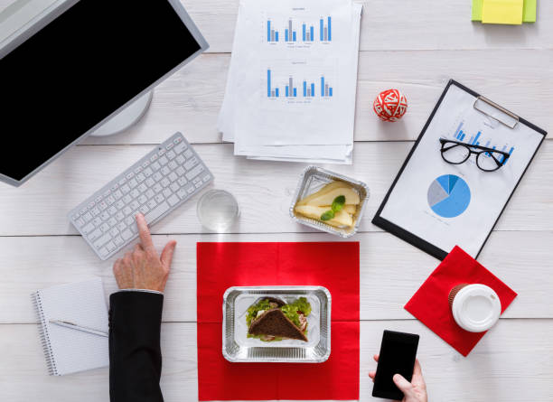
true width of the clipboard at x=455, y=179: 0.22 metres.
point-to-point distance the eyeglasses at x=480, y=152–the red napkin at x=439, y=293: 0.29 metres.
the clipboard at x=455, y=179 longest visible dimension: 0.33 metres.
